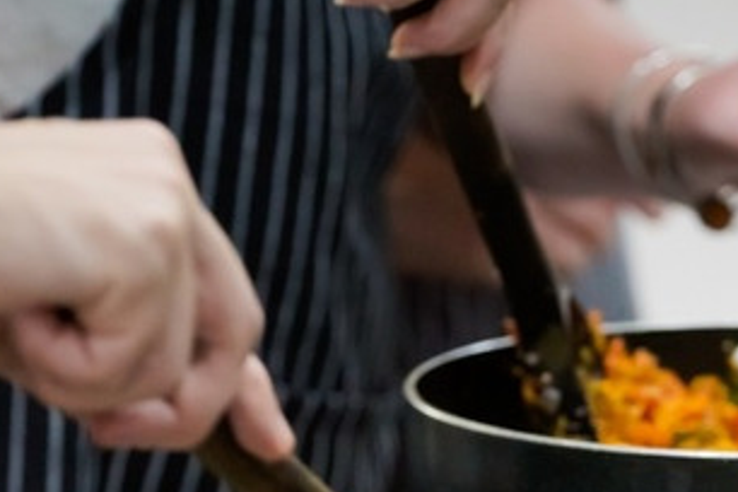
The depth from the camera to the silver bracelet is 198 cm.
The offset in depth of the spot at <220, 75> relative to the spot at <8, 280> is 85 cm.
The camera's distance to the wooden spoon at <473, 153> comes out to 162 cm.
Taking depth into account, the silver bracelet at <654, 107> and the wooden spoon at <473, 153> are 37 cm apart.
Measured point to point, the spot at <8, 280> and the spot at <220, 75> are 86 cm apart.
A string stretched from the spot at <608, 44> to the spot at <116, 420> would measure 97 cm.
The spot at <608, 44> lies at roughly 207 cm from the camera.
